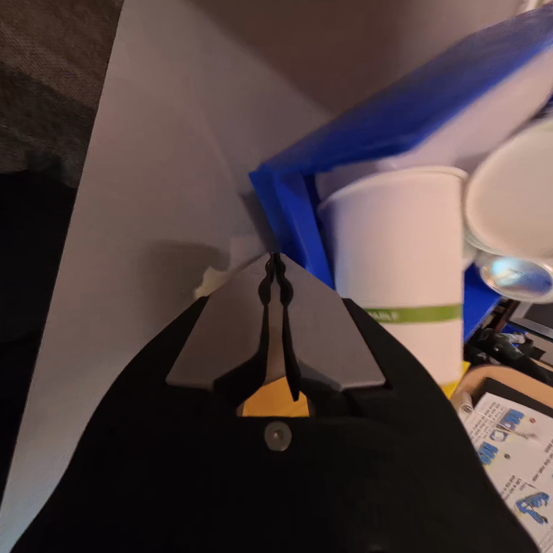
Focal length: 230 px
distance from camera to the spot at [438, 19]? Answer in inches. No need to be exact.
7
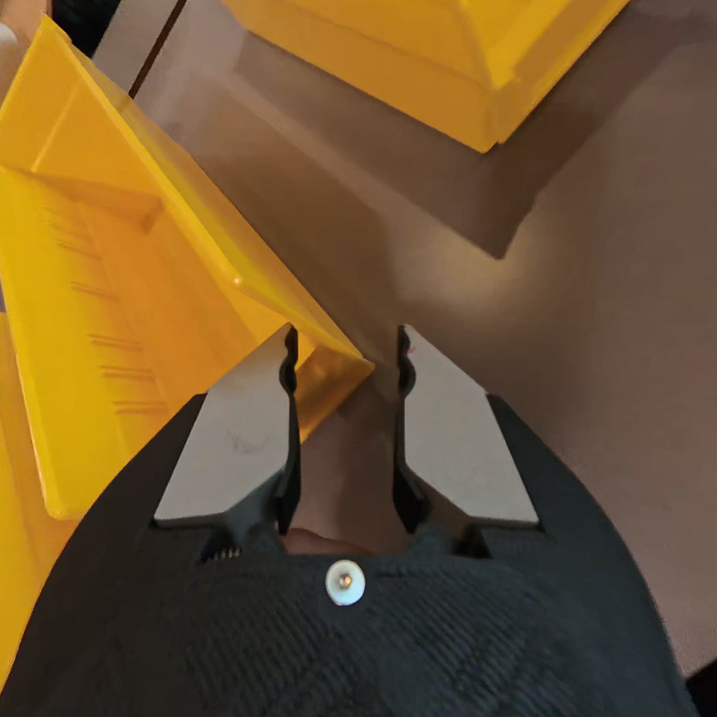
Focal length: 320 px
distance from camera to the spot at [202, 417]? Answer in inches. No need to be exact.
3
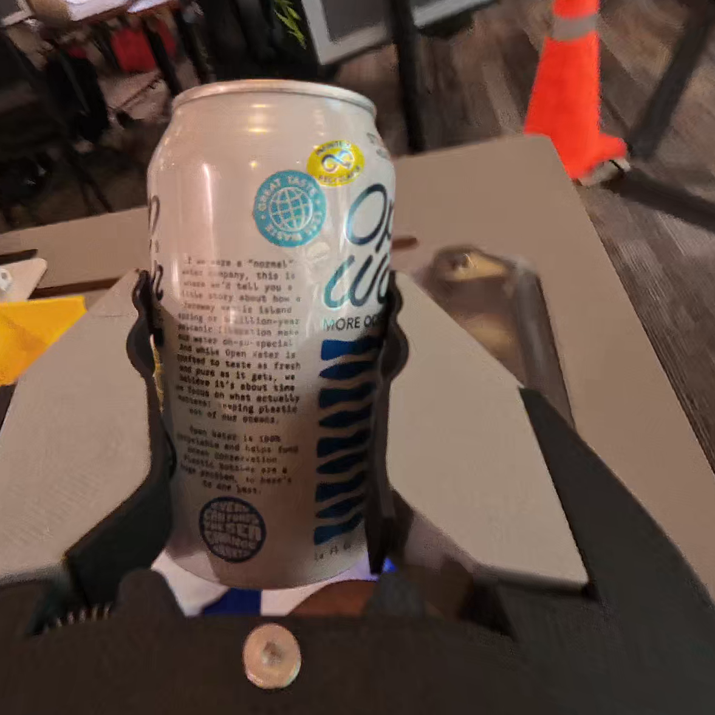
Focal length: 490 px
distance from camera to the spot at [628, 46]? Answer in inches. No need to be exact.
89
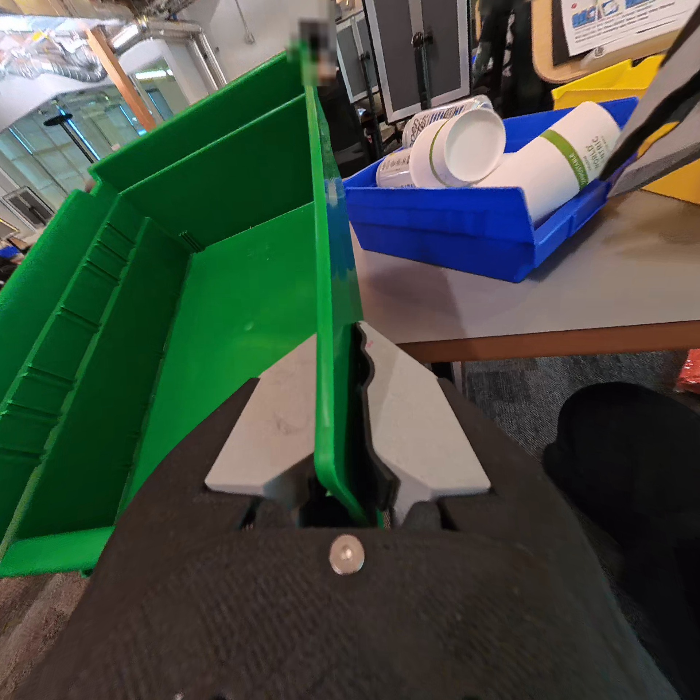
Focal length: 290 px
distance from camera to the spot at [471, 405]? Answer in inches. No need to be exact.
3
